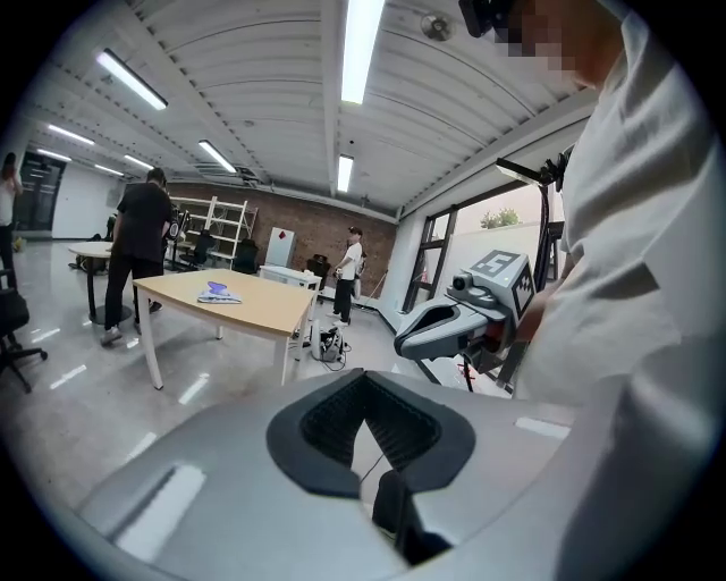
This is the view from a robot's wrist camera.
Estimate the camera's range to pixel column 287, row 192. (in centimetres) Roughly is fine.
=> about 401 centimetres
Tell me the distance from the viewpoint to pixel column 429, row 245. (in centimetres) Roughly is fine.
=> about 348 centimetres
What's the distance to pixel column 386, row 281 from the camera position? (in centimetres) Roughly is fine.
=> about 489 centimetres
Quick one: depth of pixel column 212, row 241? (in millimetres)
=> about 3660 millimetres
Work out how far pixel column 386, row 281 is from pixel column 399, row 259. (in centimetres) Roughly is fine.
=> about 92 centimetres
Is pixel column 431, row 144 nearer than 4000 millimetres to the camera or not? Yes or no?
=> yes
